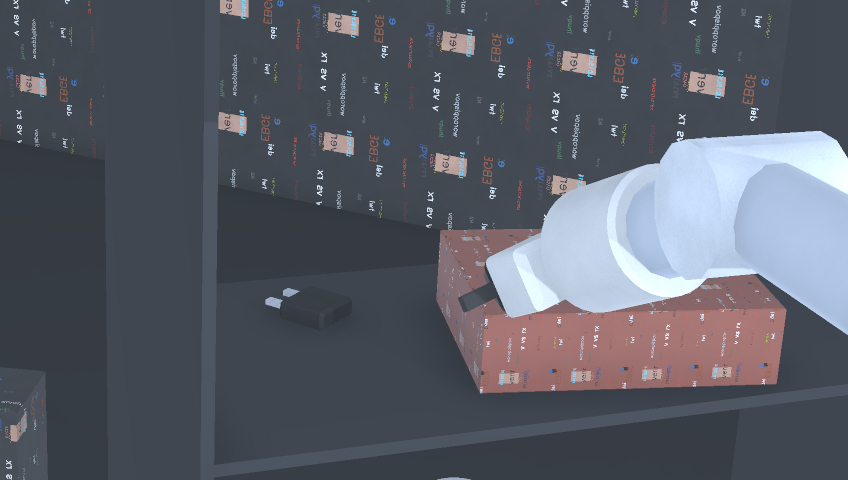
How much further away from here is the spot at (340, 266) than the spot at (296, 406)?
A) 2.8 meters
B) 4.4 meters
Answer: A
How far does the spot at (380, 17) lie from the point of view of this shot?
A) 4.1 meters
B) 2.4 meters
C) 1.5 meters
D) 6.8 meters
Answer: A
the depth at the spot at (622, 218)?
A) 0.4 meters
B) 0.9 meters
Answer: B
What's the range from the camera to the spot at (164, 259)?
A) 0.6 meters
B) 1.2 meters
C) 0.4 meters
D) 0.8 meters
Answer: B
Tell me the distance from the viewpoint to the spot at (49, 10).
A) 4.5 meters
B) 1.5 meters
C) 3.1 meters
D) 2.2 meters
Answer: A
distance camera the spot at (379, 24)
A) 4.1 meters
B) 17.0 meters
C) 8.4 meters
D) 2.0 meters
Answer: A
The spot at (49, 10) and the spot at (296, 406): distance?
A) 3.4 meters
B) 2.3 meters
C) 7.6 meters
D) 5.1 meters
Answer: A
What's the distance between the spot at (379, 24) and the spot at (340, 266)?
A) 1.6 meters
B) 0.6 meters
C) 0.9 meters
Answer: B
